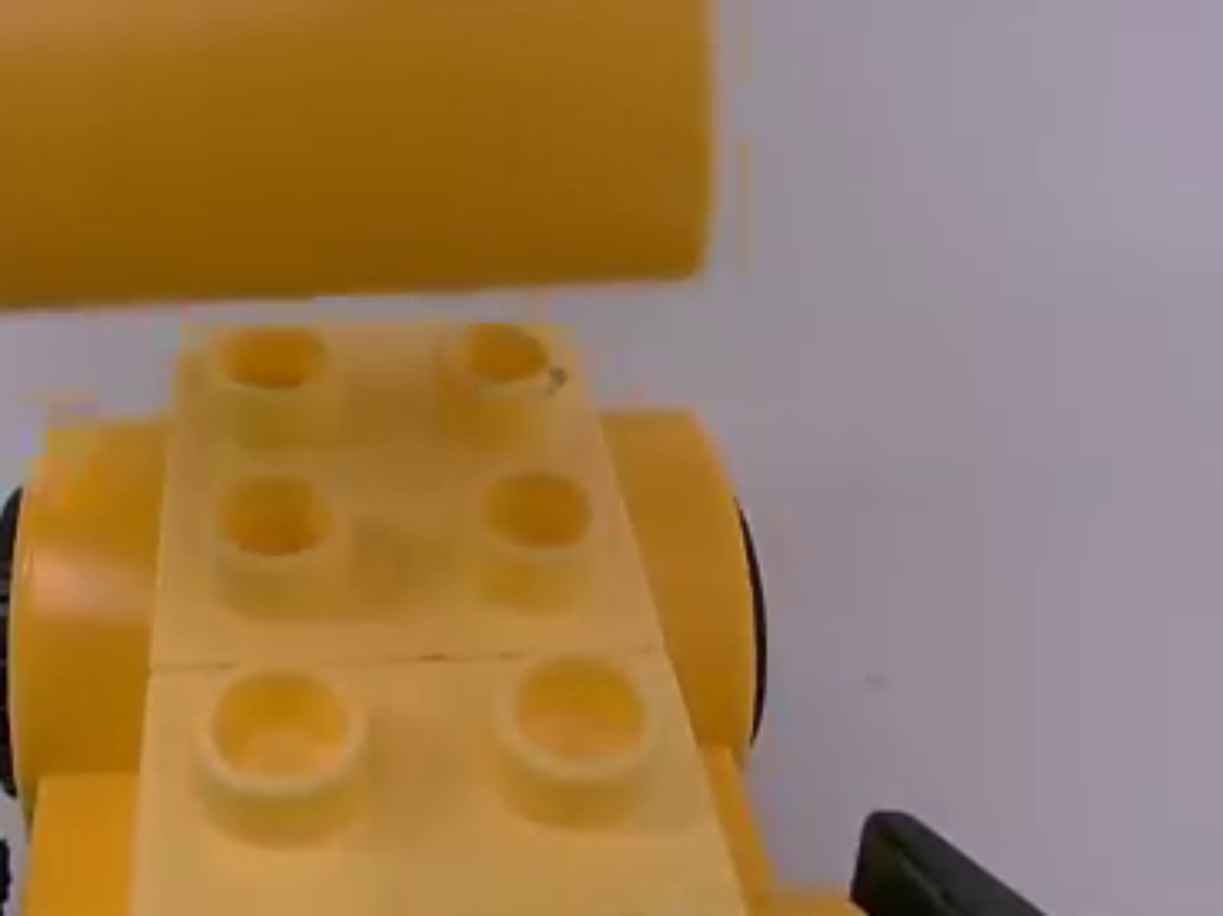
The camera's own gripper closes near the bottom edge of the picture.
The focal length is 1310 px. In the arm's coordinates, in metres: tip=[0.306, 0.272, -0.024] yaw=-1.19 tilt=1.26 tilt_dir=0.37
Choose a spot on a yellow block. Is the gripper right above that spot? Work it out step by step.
Yellow block: at (348, 21)
Going straight down, the gripper lands at: (433, 897)
Offset right in the picture ~ -0.005 m
Offset up in the picture ~ 0.006 m
Picture right, in the arm's axes = (cos(yaw), sin(yaw)) = (cos(-1.19), sin(-1.19)) = (0.372, -0.928)
Picture up, in the arm's axes = (-sin(yaw), cos(yaw)) = (0.928, 0.372)
Move = offset right * picture right + offset up * picture up = -0.005 * (0.372, -0.928) + 0.006 * (0.928, 0.372) = (0.004, 0.007) m
Goal = tip + move = (0.306, 0.272) + (0.004, 0.007) = (0.310, 0.279) m
Length of the move = sqrt(0.004**2 + 0.007**2) = 0.008 m
Lined up (within 0.02 m)? 0.008 < 0.02, so yes
